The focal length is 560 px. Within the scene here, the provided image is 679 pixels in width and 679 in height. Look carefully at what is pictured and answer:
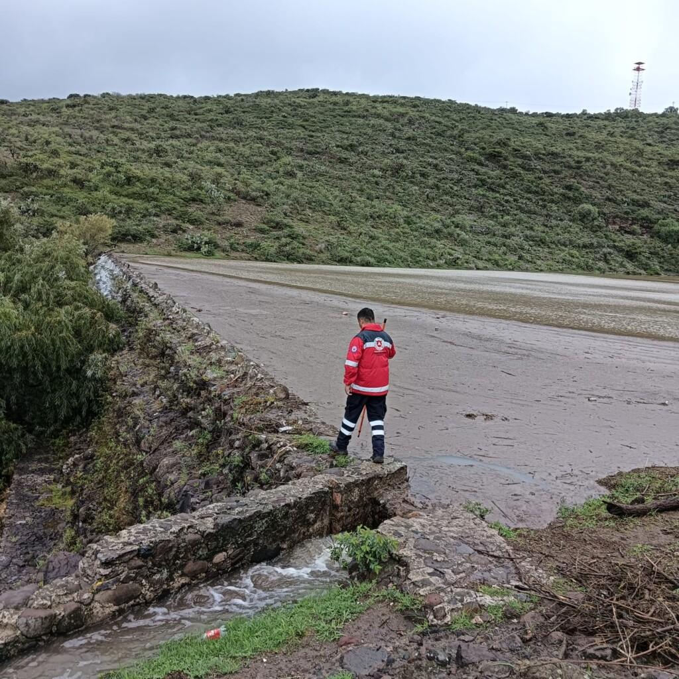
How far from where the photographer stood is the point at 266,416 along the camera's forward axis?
323 inches

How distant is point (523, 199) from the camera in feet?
217

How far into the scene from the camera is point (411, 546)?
4965mm

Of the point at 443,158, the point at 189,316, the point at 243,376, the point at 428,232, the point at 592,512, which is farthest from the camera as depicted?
the point at 443,158

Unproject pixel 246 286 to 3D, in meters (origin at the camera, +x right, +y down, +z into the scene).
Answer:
(-4.41, -2.50, 26.36)

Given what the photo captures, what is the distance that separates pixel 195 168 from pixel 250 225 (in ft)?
38.9

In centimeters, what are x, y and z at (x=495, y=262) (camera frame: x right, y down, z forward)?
(1409, -691, 5019)

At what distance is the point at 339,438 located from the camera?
695 cm

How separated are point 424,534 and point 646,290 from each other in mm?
34997

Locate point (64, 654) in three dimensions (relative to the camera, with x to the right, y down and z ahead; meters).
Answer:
(-2.01, 2.30, 4.06)

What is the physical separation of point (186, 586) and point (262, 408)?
369 centimetres

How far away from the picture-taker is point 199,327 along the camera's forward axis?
13.7 m

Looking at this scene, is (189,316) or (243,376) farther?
(189,316)

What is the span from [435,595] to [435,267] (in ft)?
146

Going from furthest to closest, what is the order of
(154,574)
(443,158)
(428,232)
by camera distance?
(443,158) → (428,232) → (154,574)

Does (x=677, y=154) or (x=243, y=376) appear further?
(x=677, y=154)

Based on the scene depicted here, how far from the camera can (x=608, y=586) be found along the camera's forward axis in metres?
4.21

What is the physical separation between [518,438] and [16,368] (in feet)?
32.3

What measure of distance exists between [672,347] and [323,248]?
108ft

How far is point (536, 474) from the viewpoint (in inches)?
299

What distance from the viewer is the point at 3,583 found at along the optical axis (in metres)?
6.98

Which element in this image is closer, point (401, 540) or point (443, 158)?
point (401, 540)

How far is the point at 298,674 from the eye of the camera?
366 cm
